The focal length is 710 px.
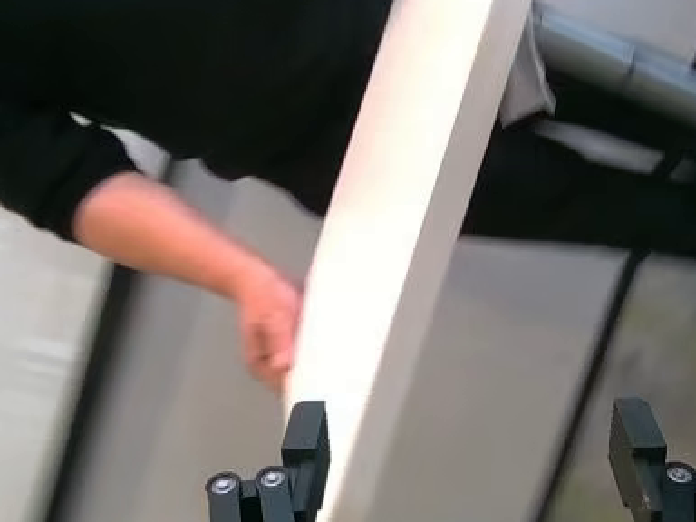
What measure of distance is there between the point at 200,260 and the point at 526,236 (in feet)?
1.525

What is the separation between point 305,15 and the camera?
76.3cm

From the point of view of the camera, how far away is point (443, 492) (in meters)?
1.556

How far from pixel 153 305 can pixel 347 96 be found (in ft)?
2.366

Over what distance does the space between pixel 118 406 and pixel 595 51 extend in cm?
105.9

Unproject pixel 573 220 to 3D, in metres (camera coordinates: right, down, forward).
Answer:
(0.304, -0.055, 0.931)

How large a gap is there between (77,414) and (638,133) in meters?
1.091

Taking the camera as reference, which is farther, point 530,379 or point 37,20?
point 530,379

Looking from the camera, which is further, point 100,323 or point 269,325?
point 100,323

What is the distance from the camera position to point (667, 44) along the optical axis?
1.441 meters

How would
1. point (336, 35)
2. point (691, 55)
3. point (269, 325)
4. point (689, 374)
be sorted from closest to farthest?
point (269, 325) → point (336, 35) → point (689, 374) → point (691, 55)

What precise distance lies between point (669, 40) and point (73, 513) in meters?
1.529

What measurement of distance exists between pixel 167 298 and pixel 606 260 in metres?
0.915

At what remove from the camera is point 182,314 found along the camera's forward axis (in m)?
1.389

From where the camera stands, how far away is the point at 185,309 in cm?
138.7

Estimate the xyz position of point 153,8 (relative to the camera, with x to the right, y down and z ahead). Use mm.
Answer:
(-186, -243, 698)

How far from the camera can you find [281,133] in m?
0.823

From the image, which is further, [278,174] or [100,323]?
[100,323]

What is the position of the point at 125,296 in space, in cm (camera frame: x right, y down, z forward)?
(-40.5, 6.4, 136.0)

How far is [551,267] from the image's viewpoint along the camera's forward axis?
1.495m

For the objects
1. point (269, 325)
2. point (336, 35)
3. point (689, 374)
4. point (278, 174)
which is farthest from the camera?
point (689, 374)

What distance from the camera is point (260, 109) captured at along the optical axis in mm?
788

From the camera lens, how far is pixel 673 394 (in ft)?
4.224
